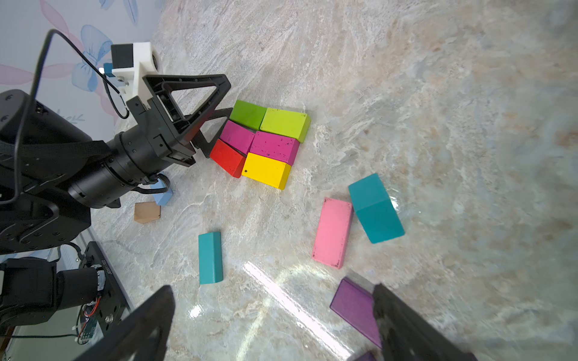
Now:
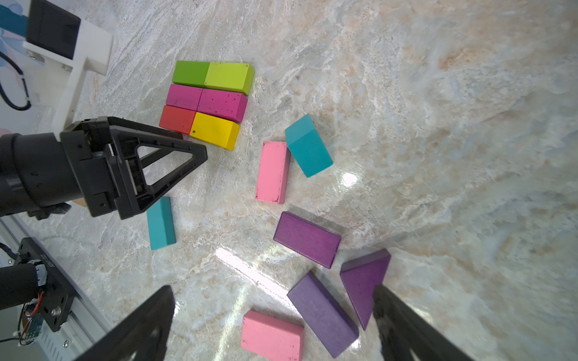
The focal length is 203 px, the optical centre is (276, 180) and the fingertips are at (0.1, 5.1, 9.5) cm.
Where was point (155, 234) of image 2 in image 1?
[204, 267]
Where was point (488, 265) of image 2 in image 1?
out of view
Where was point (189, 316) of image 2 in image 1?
[230, 360]
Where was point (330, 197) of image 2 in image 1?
[399, 272]
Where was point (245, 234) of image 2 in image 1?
[296, 290]
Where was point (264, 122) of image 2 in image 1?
[325, 174]
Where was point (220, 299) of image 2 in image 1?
[264, 354]
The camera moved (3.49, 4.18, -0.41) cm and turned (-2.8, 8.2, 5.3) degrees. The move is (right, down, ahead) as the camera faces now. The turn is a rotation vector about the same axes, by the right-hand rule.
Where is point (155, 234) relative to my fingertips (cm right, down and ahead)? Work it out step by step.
In image 1: (204, 267)
Lens distortion: small
Corrected for the turn = (204, 267) rotated by (2.8, -8.2, -5.3) degrees = (180, 268)
Disparity in y = 268 - 234 = 34 px
Pixels from centre = 268 - 180 = 88 px
Depth = (focal length * move down - pixels from centre * move ahead) / disparity = (203 * 4.18 - 88 * (-0.41)) / 34 = (848.54 - (-36.08)) / 34 = 884.62 / 34 = 26.0 cm
Right of the camera: about -15.5 cm
Down from the camera: about 6.5 cm
Offset = (right, down, depth) - fingertips = (-15.5, 6.5, 26.0) - (0.1, 5.1, 9.5) = (-15.6, 1.4, 16.5) cm
Would the fingertips close on that exact spot? no
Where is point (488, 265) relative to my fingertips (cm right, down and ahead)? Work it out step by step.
In image 1: out of view, so can't triangulate
Depth by eye: about 15.3 cm
Right of the camera: about 16.1 cm
Down from the camera: about 6.0 cm
Offset = (right, down, depth) - fingertips = (16.1, 6.0, 15.3) - (0.1, 5.1, 9.5) = (16.0, 0.9, 5.8) cm
Would the fingertips close on that exact spot? no
